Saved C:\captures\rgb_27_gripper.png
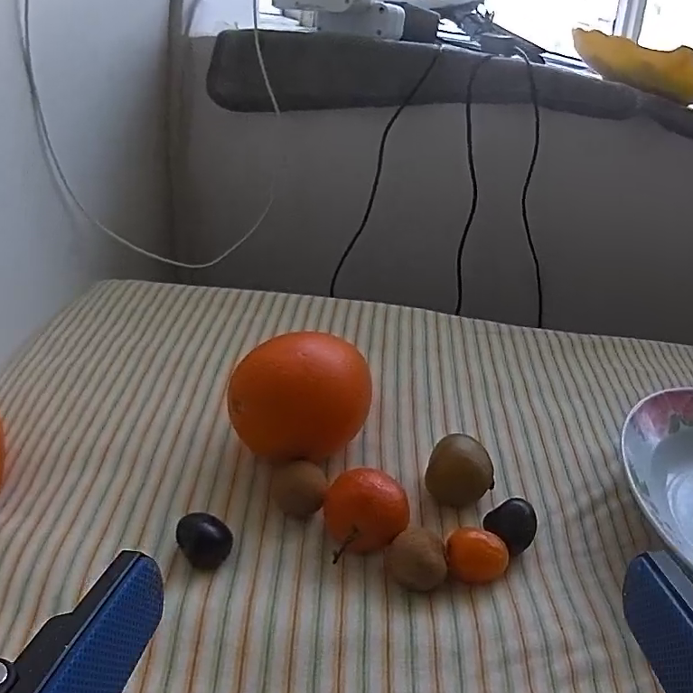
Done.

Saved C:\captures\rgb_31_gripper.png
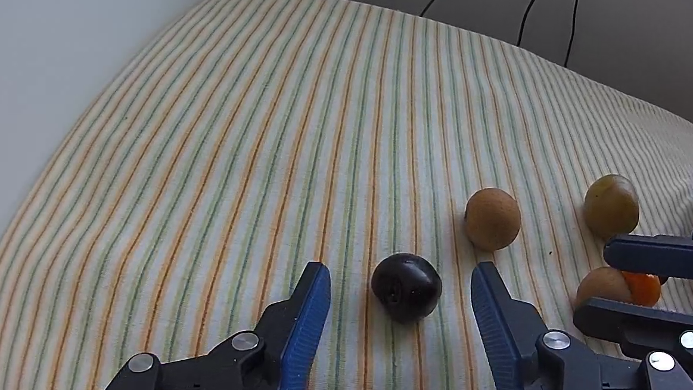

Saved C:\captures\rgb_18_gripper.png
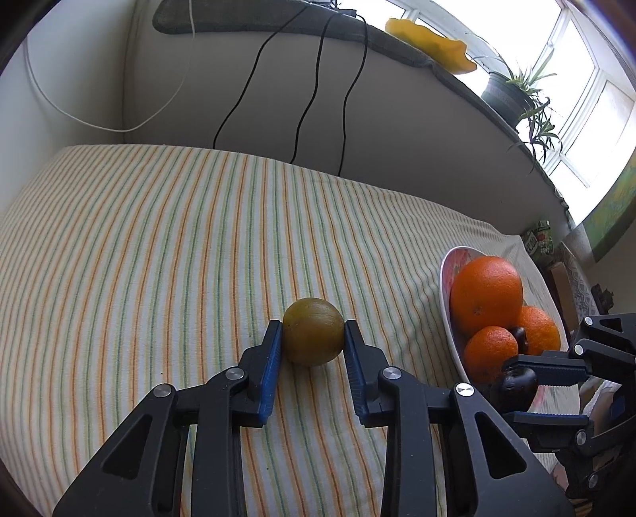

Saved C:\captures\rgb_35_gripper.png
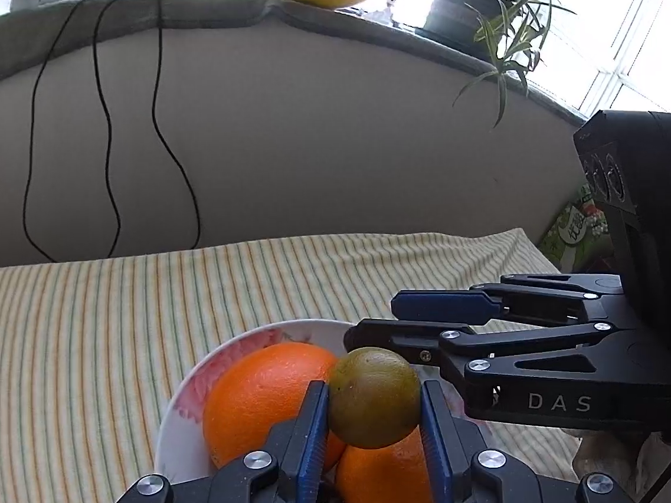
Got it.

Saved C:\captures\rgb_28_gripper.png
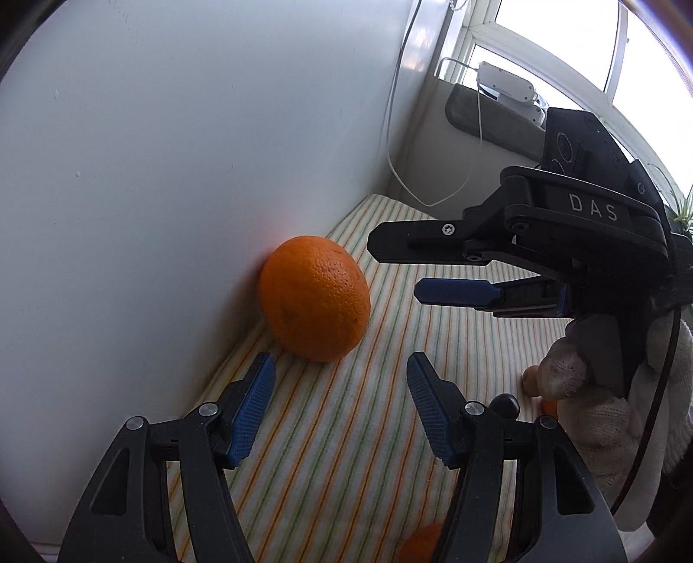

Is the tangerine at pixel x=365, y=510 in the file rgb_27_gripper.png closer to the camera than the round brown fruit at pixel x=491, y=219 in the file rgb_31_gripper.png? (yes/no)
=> No.
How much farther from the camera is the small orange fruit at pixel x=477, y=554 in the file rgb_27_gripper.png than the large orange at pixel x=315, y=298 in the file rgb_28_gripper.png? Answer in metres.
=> 0.100 meters.
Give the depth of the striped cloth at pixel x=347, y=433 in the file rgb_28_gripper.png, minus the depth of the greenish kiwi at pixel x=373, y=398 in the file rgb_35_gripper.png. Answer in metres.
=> 0.022 meters.
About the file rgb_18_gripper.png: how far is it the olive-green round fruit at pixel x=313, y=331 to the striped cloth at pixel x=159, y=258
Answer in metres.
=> About 0.102 meters.
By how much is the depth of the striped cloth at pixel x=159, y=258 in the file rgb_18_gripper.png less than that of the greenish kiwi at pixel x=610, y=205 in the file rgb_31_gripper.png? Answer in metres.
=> 0.039 meters.
